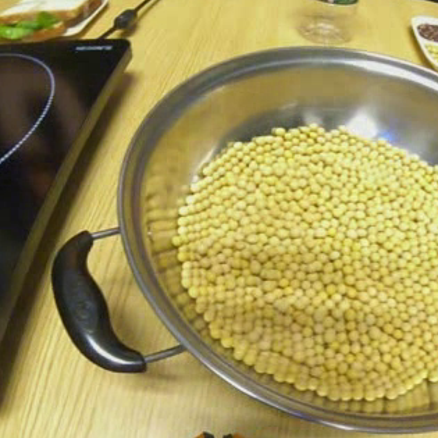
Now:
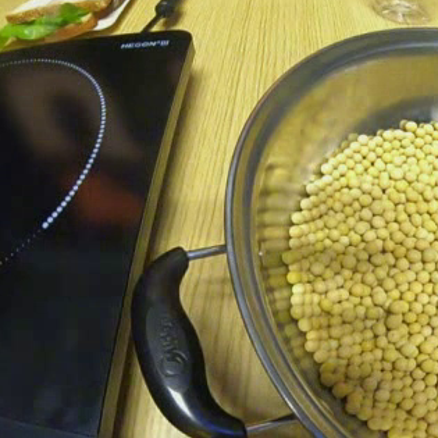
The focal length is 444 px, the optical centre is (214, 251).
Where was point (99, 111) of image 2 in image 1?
[48, 96]
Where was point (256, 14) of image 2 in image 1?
[197, 31]
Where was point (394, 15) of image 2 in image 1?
[315, 37]
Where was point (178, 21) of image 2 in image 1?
[132, 33]
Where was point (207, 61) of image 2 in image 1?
[147, 66]
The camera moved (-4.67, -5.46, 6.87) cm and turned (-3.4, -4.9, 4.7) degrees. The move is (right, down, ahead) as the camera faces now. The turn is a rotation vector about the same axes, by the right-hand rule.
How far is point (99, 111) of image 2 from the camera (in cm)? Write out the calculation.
Match in image 1: (48, 96)
Lens distortion: too large to triangulate
Depth ≈ 24.1 cm
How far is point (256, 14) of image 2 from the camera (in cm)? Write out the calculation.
Match in image 1: (197, 31)
Lens distortion: too large to triangulate
Depth ≈ 37.4 cm
